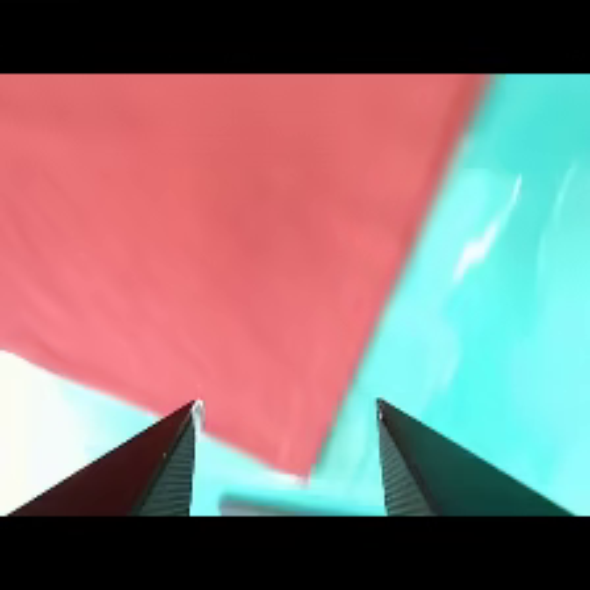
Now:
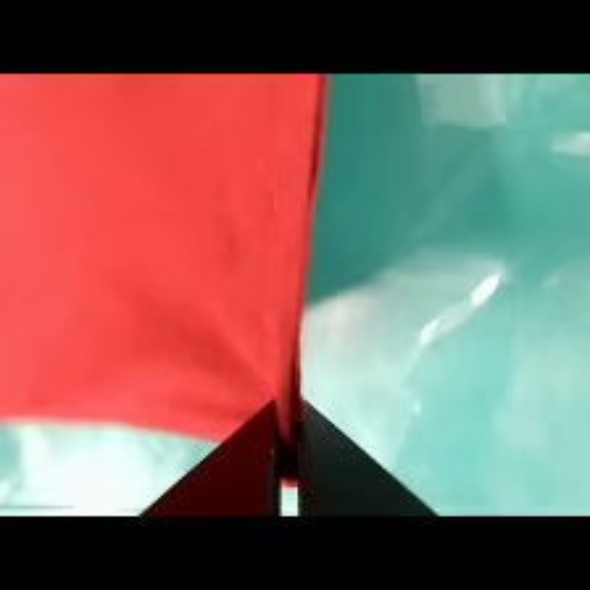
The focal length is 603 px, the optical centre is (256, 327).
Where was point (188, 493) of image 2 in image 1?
on the gripper
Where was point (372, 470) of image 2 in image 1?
on the gripper
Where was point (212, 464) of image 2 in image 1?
on the gripper
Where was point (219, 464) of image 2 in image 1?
on the gripper
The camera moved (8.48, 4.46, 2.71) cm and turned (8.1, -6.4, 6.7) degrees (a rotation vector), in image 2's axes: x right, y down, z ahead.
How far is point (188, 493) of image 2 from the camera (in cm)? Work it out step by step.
In image 1: it moves with the camera, so can't triangulate
Depth by eye: about 11.0 cm
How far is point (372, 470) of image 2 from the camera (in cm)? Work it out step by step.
In image 1: it moves with the camera, so can't triangulate
Depth by eye: about 12.4 cm
